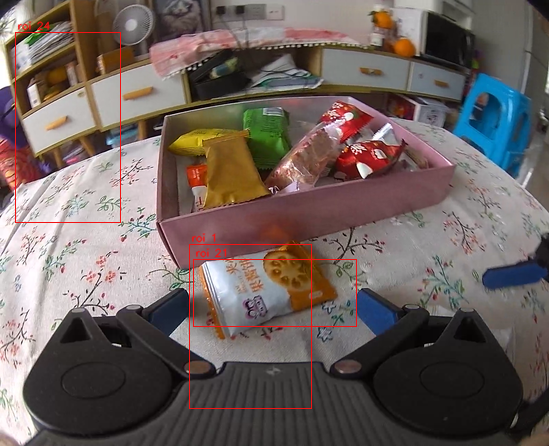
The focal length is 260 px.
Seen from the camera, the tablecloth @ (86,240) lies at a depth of 187 millimetres.
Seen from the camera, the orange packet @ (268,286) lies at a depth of 142 millimetres.
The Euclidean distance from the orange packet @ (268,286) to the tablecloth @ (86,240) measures 174 millimetres.
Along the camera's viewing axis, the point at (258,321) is 134 millimetres out.
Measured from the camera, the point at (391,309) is 100 millimetres away.
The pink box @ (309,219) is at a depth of 172 millimetres.
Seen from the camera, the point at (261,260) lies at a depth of 153 millimetres.
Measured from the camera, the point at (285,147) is 216 millimetres away.
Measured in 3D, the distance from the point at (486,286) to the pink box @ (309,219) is 156 millimetres.
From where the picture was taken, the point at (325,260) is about 174 millimetres away.
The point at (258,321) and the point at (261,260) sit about 37 millimetres from each other.
